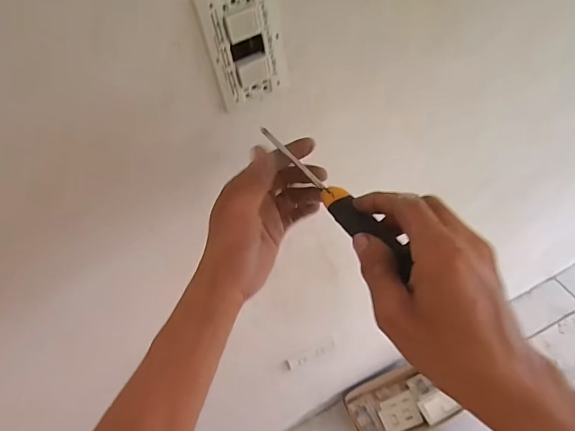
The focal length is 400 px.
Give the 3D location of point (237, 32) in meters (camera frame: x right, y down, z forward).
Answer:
(-0.043, -0.156, 0.336)

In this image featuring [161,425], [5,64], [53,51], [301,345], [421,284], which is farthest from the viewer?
[301,345]

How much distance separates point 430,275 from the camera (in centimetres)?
23.0

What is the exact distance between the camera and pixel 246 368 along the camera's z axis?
1.358m

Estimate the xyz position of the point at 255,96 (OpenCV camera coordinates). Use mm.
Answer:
(-32, -119, 397)

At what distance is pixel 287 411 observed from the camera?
133.4cm

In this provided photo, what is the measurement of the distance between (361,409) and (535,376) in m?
1.242

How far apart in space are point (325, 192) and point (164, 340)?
18.2 centimetres

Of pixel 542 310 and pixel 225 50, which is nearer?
pixel 225 50

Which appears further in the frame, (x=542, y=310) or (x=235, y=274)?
(x=542, y=310)

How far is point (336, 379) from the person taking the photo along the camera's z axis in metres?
1.351

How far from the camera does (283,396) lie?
134.3cm

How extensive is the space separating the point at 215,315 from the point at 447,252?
0.196 m

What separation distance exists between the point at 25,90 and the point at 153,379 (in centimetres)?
33.7

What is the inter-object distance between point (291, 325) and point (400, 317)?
3.896 ft

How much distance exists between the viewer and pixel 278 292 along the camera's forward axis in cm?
137.7

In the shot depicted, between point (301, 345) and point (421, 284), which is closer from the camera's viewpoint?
point (421, 284)

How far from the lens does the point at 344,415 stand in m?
1.329

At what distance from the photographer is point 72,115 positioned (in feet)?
1.612

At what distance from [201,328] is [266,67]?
0.799 ft

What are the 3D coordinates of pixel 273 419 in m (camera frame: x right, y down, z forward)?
(-0.047, 0.664, 1.331)

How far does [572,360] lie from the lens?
147.2cm

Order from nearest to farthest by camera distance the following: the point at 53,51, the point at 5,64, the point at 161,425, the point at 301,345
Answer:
1. the point at 161,425
2. the point at 5,64
3. the point at 53,51
4. the point at 301,345
